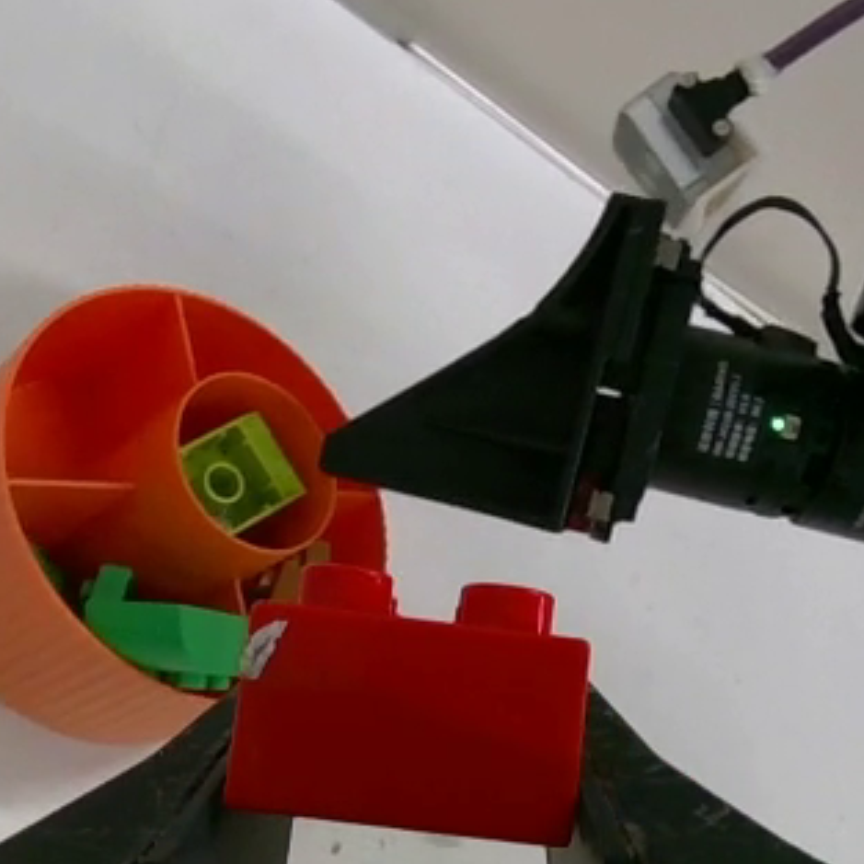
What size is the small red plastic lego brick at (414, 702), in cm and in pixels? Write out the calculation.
True span ~ 3.4 cm
Edges: (241, 681), (583, 724)
Apparent span = sqrt((583 - 241)**2 + (724 - 681)**2) = 345 px
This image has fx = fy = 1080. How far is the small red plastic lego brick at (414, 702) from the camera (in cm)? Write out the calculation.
Distance = focal length * true span / apparent span = 1080 * 3.4 / 345 = 10.6 cm
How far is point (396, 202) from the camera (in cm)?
61.5
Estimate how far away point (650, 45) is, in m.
0.689
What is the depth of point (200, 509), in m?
0.320
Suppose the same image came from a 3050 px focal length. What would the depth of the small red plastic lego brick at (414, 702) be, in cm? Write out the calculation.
Distance = focal length * true span / apparent span = 3050 * 3.4 / 345 = 30.1 cm
